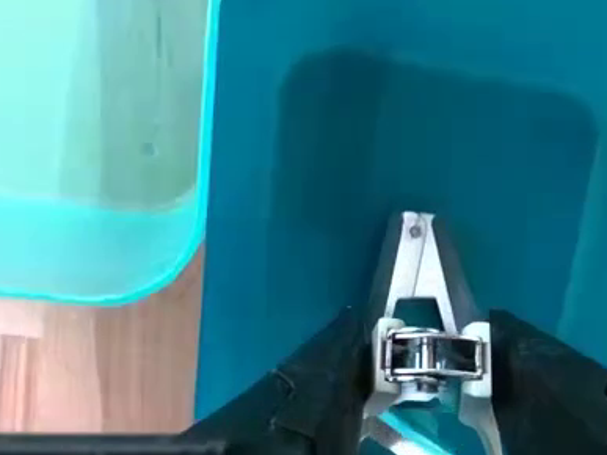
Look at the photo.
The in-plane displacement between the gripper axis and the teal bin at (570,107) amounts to 5cm right and 4cm up.
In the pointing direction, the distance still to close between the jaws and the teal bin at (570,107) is 8cm.
